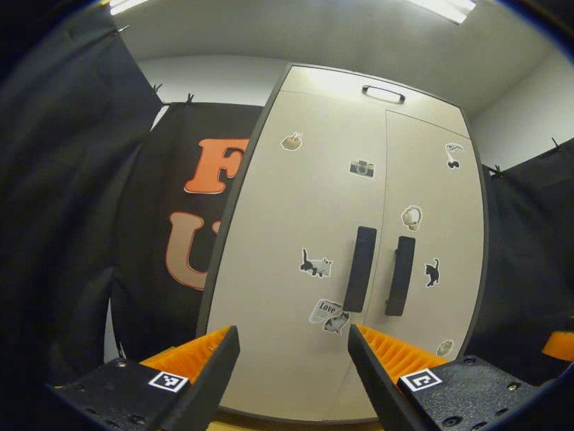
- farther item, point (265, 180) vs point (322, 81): point (322, 81)
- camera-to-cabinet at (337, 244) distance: 14 inches
